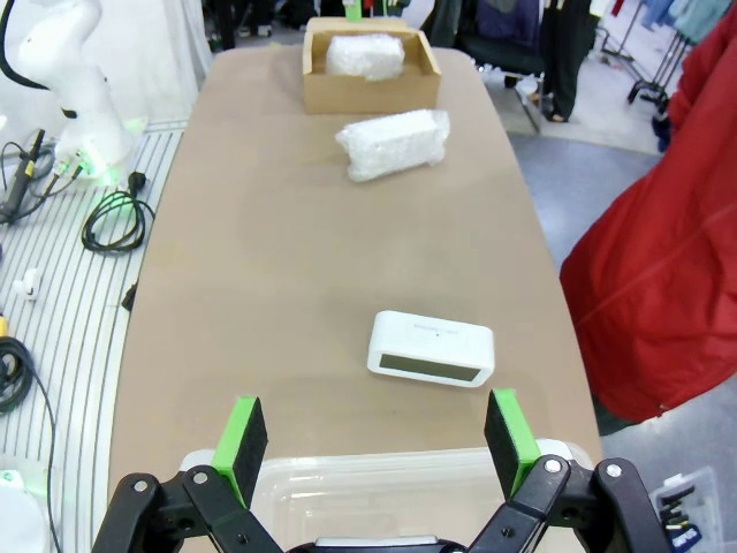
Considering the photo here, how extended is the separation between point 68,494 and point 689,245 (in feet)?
3.195

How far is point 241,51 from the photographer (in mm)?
845

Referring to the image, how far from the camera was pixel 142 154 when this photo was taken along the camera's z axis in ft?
2.750

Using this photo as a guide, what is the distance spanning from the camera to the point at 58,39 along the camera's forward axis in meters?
0.487

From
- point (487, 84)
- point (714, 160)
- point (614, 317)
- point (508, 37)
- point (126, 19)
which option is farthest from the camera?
point (487, 84)

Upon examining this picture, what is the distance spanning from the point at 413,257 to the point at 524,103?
2.280m

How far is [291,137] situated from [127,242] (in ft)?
1.238

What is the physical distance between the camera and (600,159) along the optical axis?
2137 millimetres

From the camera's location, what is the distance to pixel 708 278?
1.355 feet

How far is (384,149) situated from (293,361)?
32.7 centimetres

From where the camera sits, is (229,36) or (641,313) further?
(229,36)

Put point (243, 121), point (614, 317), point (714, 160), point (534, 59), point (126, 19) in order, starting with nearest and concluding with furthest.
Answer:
point (714, 160) < point (614, 317) < point (243, 121) < point (126, 19) < point (534, 59)

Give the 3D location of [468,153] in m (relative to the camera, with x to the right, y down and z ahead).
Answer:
(0.173, -0.231, 0.694)

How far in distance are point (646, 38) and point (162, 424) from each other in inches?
218.59

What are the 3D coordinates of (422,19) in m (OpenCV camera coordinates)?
(0.399, -2.001, 2.683)

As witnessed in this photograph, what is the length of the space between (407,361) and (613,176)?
2244 mm

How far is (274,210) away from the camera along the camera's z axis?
600 millimetres

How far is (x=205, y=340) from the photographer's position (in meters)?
0.489

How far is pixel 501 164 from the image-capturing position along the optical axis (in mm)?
686

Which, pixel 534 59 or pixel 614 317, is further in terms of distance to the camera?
pixel 534 59

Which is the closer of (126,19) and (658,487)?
(658,487)

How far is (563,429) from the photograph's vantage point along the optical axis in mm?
457

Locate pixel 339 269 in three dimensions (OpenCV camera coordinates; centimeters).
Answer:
(-3.9, -2.2, 55.5)
